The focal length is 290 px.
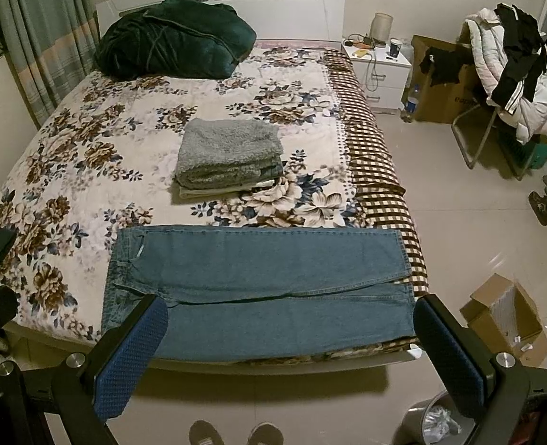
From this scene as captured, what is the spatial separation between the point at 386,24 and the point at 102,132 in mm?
1896

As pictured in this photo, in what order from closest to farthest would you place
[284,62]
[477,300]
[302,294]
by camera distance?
[302,294] → [477,300] → [284,62]

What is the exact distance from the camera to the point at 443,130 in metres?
1.895

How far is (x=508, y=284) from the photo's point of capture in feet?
3.177

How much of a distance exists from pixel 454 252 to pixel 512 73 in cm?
111.7

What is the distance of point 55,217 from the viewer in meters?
0.837

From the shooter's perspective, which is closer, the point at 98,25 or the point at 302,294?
the point at 302,294

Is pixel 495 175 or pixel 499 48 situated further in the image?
pixel 495 175

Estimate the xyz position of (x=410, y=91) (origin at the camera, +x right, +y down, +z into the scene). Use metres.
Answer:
(0.975, -0.939, 1.783)

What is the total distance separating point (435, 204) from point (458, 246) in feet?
0.952

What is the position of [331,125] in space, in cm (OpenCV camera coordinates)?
(22.6, -38.1, 108.7)

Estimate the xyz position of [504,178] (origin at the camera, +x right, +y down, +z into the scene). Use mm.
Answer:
(1662, -307, 1614)

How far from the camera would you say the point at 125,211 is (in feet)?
2.814

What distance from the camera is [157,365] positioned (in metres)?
0.719

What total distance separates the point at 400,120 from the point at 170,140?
166.5cm

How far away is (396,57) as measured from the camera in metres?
1.627

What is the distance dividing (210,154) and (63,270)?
0.601m

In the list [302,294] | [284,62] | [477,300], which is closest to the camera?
[302,294]

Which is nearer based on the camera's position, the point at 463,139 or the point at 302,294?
the point at 302,294

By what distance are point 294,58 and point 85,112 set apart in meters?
1.188

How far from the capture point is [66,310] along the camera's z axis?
2.261 feet

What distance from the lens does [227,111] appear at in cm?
116.1

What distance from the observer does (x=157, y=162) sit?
97.5 cm
